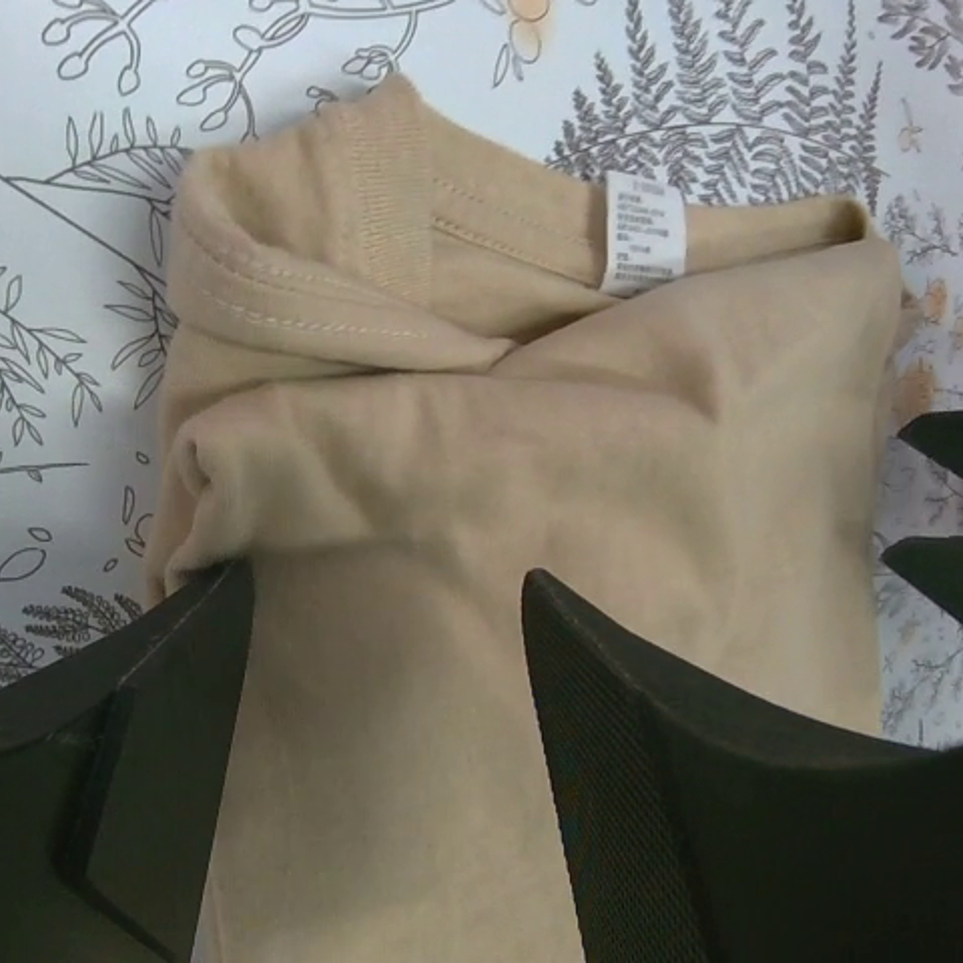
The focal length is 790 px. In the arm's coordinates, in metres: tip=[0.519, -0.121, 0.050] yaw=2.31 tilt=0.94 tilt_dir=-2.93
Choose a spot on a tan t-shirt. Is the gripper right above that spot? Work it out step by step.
Tan t-shirt: at (564, 402)
Going straight down, the gripper lands at: (357, 576)
Gap right in the picture ~ 0.047 m
Gap up in the picture ~ 0.035 m
Picture right, in the arm's axes = (cos(yaw), sin(yaw)) = (cos(2.31), sin(2.31)) = (-0.674, 0.739)
Picture up, in the arm's axes = (-sin(yaw), cos(yaw)) = (-0.739, -0.674)
Move = gap right * picture right + gap up * picture up = 0.047 * (-0.674, 0.739) + 0.035 * (-0.739, -0.674) = (-0.058, 0.011) m
Target = tip + move = (0.519, -0.121) + (-0.058, 0.011) = (0.461, -0.110) m
Length of the move = sqrt((-0.058)**2 + 0.011**2) = 0.059 m
Lined up (within 0.02 m)? 0.059 >= 0.02, so no
